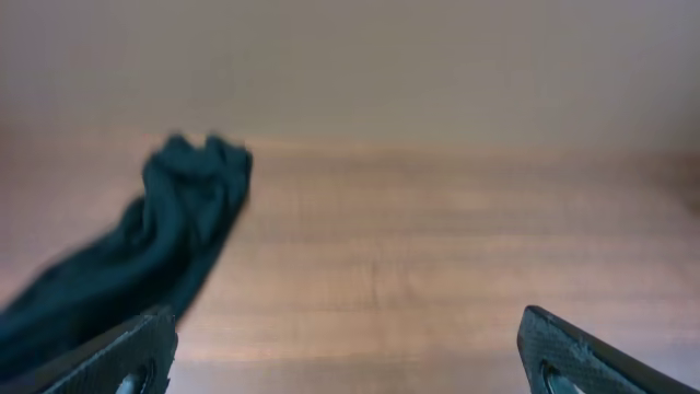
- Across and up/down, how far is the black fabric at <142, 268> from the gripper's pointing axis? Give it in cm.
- It's 17.5 cm left and 11.2 cm down.
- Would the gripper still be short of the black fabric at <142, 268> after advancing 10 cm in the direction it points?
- Yes
